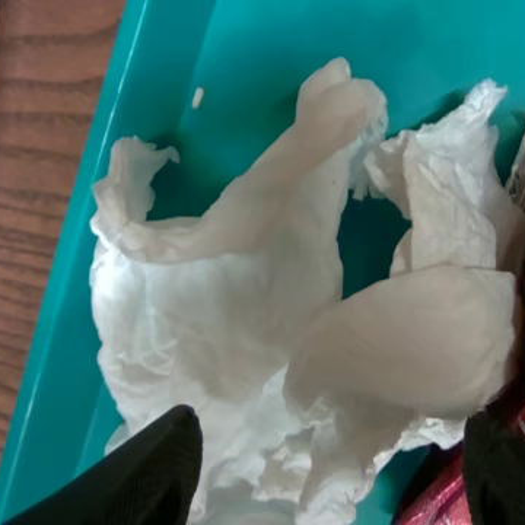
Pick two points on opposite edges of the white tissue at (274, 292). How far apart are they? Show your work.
Actual size ~ 10.1 cm
Edges: (94, 292), (514, 292)
Size in the image = 514 - 94 = 420 px
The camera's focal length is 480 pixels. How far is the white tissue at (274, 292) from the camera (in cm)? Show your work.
Depth = focal length * actual size / size in the image = 480 * 10.1 / 420 = 11.5 cm
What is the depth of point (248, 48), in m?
0.125
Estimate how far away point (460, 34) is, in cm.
12.3
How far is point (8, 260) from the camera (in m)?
0.140
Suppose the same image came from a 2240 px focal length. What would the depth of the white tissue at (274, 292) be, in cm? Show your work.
Depth = focal length * actual size / size in the image = 2240 * 10.1 / 420 = 53.9 cm
